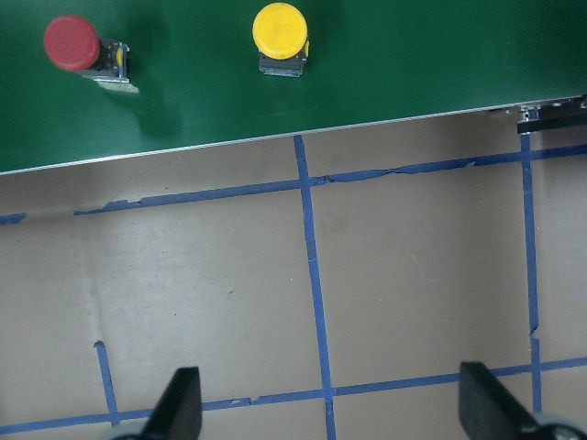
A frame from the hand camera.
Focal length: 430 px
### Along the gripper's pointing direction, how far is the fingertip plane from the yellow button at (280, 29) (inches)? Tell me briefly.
Close to 7.1 in.

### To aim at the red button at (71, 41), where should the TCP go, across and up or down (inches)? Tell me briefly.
6.8 in left and 6.6 in up.

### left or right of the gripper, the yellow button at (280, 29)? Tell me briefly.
Left.

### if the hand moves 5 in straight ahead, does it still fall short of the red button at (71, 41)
Yes.

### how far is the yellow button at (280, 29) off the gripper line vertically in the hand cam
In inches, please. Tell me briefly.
It's 7.2 in up.

